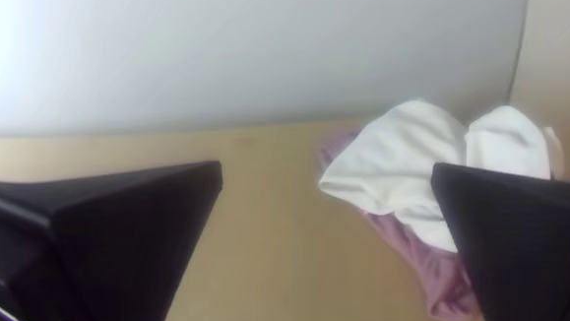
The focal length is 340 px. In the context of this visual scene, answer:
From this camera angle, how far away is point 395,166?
1.218 feet

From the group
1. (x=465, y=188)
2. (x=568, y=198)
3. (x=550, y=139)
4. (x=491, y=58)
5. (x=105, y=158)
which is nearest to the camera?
(x=568, y=198)

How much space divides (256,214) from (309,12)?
36.3cm

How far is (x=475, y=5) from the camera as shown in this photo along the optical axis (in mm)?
543

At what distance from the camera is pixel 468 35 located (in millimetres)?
588

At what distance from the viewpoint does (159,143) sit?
55.8 cm

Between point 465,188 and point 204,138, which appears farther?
point 204,138

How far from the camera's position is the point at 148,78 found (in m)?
0.636

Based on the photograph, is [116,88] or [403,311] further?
[116,88]

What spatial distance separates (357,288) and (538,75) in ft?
2.338

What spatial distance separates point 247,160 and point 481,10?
1.776 feet

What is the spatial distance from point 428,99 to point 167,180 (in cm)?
71.0

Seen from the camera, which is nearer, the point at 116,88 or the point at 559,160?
the point at 559,160

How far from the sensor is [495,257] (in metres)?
0.069

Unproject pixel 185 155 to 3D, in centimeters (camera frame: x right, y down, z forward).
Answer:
(-16.0, -0.4, 53.1)

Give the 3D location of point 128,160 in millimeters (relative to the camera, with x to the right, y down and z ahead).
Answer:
(-262, 12, 527)

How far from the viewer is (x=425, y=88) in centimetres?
66.9

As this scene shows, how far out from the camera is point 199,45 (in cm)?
59.5

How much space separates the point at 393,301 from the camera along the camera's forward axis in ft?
1.029

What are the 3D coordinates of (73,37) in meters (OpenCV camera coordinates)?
(-0.452, -0.222, 0.572)

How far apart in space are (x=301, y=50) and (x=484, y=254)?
0.581 meters

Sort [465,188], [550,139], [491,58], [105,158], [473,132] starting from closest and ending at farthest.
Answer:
[465,188] → [550,139] → [473,132] → [105,158] → [491,58]

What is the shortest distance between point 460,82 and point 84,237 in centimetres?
76.2
